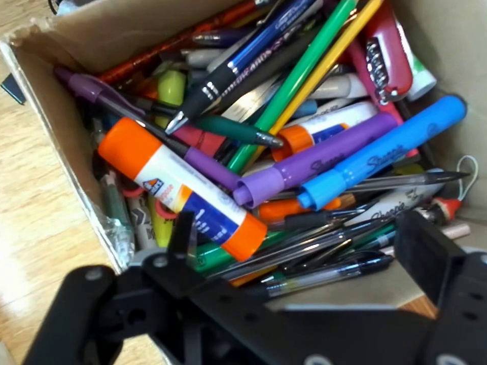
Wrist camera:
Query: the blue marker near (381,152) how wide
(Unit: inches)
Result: 0.7 in
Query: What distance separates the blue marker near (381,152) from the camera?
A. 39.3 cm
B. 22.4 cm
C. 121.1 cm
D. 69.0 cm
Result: B
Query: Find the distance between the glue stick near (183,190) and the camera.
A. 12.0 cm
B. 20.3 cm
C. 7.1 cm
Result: B
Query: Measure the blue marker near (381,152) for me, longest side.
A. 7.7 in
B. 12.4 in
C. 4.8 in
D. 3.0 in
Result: C
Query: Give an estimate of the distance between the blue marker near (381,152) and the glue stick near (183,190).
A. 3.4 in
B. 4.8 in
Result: B
